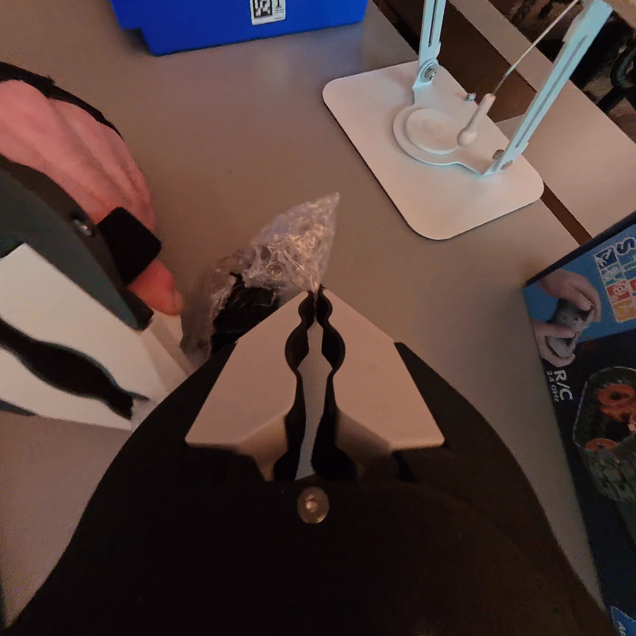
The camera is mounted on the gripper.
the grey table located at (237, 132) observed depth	27.3 centimeters
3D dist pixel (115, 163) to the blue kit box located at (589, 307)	29.2 centimeters
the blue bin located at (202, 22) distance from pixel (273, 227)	31.2 centimeters
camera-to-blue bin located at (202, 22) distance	28.4 centimeters
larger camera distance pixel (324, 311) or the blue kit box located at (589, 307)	The blue kit box located at (589, 307)
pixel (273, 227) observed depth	14.5 centimeters
